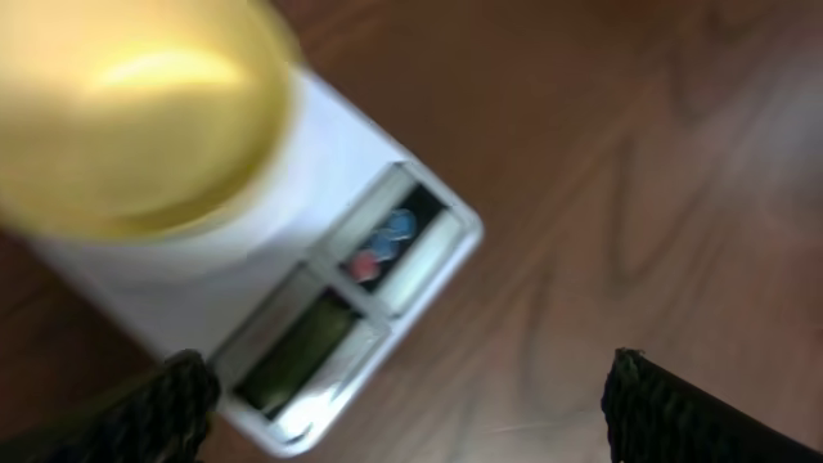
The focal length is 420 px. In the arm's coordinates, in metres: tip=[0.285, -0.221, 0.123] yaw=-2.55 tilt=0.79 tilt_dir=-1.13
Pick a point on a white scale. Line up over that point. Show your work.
White scale: pixel (324, 296)
Spot straight below the gripper: (374, 374)
Error right in the image ~ -0.026 m
Error up in the image ~ 0.036 m
Image right, in the arm's axes = (cos(yaw), sin(yaw)) = (cos(-2.55), sin(-2.55)) = (-0.830, -0.558)
Image up, in the arm's axes = (-sin(yaw), cos(yaw)) = (0.558, -0.830)
Move = error right * image right + error up * image up = -0.026 * (-0.830, -0.558) + 0.036 * (0.558, -0.830) = (0.042, -0.015) m
Goal = tip + move = (0.285, -0.221) + (0.042, -0.015) = (0.327, -0.236) m
Distance to move = sqrt(0.042**2 + (-0.015)**2) = 0.045 m
Lined up before the move (within 0.02 m)? 0.045 >= 0.02, so no
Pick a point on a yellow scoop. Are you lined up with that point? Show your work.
Yellow scoop: pixel (147, 102)
Spot straight below the gripper: (374, 374)
Error right in the image ~ -0.113 m
Error up in the image ~ 0.118 m
Image right, in the arm's axes = (cos(yaw), sin(yaw)) = (cos(-2.55), sin(-2.55)) = (-0.830, -0.558)
Image up, in the arm's axes = (-sin(yaw), cos(yaw)) = (0.558, -0.830)
Move = error right * image right + error up * image up = -0.113 * (-0.830, -0.558) + 0.118 * (0.558, -0.830) = (0.160, -0.035) m
Goal = tip + move = (0.285, -0.221) + (0.160, -0.035) = (0.445, -0.256) m
Distance to move = sqrt(0.160**2 + (-0.035)**2) = 0.164 m
Lined up (within 0.02 m)? 0.164 >= 0.02, so no
